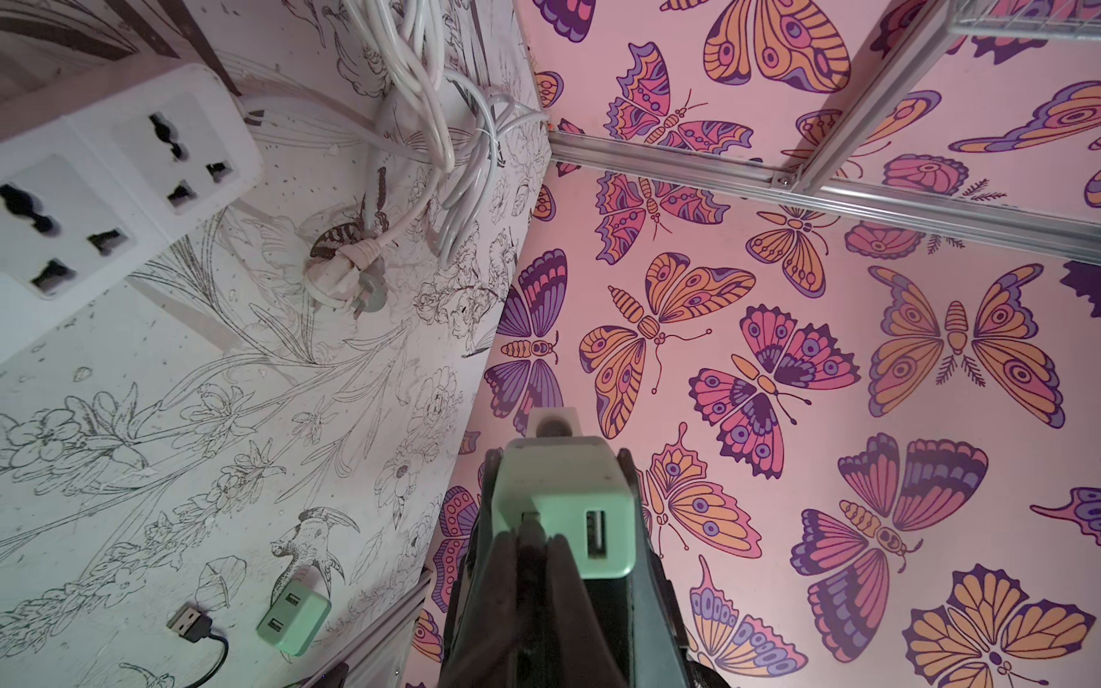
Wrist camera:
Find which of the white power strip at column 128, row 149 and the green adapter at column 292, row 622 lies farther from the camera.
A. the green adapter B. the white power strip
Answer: A
